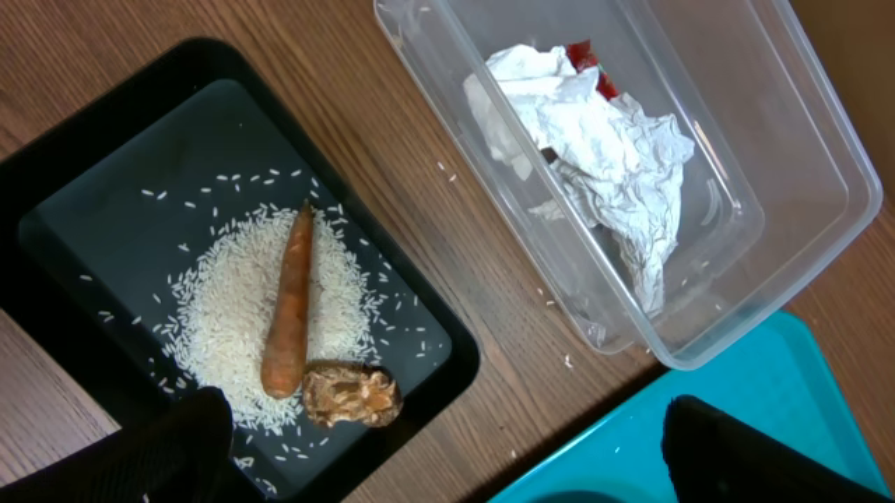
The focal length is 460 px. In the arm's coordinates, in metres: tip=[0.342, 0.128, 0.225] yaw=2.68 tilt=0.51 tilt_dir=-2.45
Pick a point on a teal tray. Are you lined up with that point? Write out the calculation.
Teal tray: pixel (769, 383)
Where the gripper would land: (374, 303)
Error right in the image ≈ 0.338 m
Error up in the image ≈ -0.073 m
Image right, in the arm's axes = (cos(yaw), sin(yaw)) = (cos(2.68), sin(2.68)) = (-0.895, 0.445)
Image up, in the arm's axes = (-sin(yaw), cos(yaw)) = (-0.445, -0.895)
Move = error right * image right + error up * image up = 0.338 * (-0.895, 0.445) + (-0.073) * (-0.445, -0.895) = (-0.270, 0.216) m
Target = tip + move = (0.342, 0.128) + (-0.270, 0.216) = (0.072, 0.344) m
Distance to move = sqrt((-0.270)^2 + 0.216^2) = 0.346 m
Lined up (within 0.02 m)? 0.346 >= 0.02, so no
